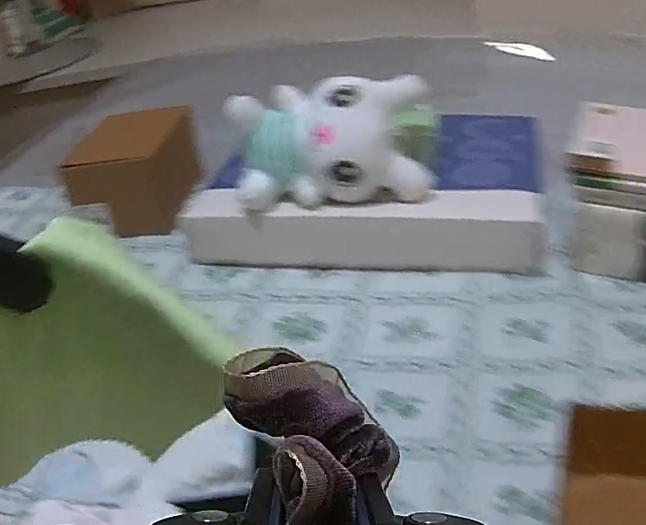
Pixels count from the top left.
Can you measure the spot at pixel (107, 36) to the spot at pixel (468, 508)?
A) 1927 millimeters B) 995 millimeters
A
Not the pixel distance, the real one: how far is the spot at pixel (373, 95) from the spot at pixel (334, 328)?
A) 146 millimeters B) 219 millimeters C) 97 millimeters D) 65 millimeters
B
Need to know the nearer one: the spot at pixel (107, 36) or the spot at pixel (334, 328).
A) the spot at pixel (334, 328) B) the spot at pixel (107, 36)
A
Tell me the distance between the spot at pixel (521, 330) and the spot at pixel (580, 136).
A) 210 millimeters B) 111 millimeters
A
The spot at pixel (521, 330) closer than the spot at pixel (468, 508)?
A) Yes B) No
B
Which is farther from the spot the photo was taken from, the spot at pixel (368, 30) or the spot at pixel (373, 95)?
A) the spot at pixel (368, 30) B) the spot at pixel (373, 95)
A
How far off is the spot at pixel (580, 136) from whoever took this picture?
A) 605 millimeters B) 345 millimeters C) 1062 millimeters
A
